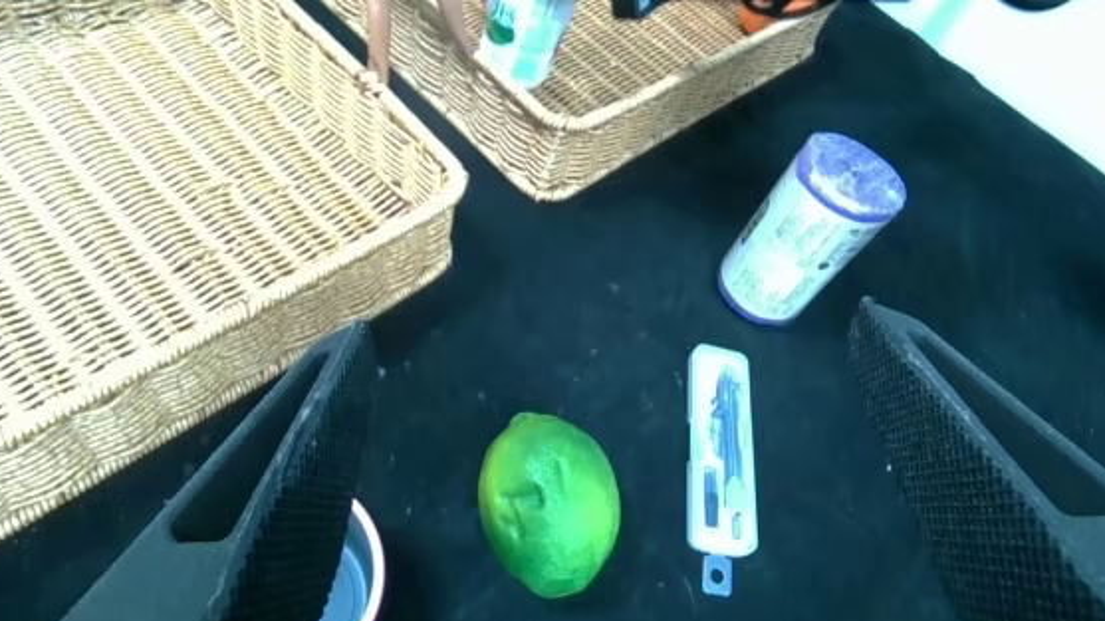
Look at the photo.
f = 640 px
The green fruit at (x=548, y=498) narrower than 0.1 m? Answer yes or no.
Yes

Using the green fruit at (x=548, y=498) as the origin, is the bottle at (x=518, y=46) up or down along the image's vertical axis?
up

